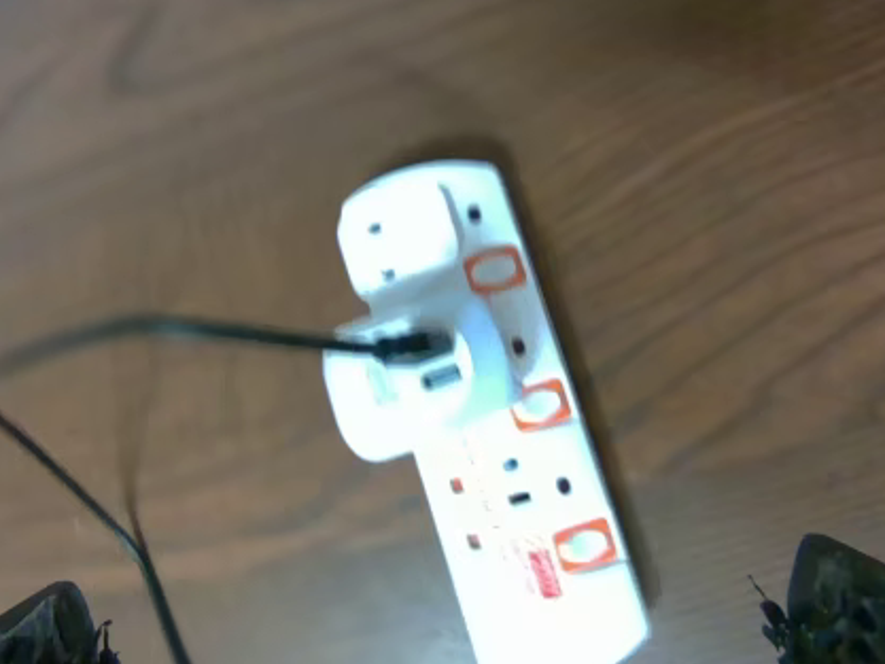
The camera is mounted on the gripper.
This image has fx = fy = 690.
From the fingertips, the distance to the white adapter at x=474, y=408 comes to 14.8 centimetres.
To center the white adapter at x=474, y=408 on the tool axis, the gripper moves 2.0 centimetres to the right and 4.3 centimetres down.
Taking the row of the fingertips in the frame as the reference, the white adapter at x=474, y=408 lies above it.
